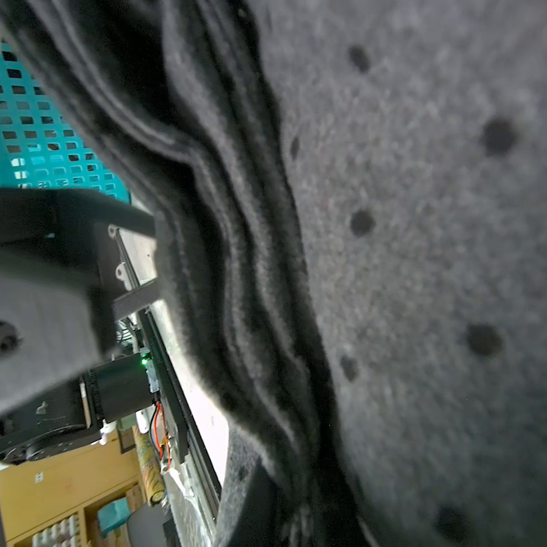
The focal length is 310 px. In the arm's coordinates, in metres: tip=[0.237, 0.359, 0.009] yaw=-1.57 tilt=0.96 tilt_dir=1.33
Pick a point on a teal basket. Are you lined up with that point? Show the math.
Teal basket: pixel (33, 151)
Going straight down, the gripper lands at: (290, 446)
Error right in the picture ≈ -0.295 m
Error up in the picture ≈ 0.098 m
Picture right, in the arm's axes = (cos(yaw), sin(yaw)) = (cos(-1.57), sin(-1.57)) = (0.001, -1.000)
Picture up, in the arm's axes = (-sin(yaw), cos(yaw)) = (1.000, 0.001)
Move = error right × picture right + error up × picture up = -0.295 × (0.001, -1.000) + 0.098 × (1.000, 0.001) = (0.098, 0.295) m
Goal = tip + move = (0.237, 0.359) + (0.098, 0.295) = (0.335, 0.654) m
Length of the move = √(0.098² + 0.295²) = 0.311 m
Lined up (within 0.02 m)? 0.311 ≥ 0.02, so no
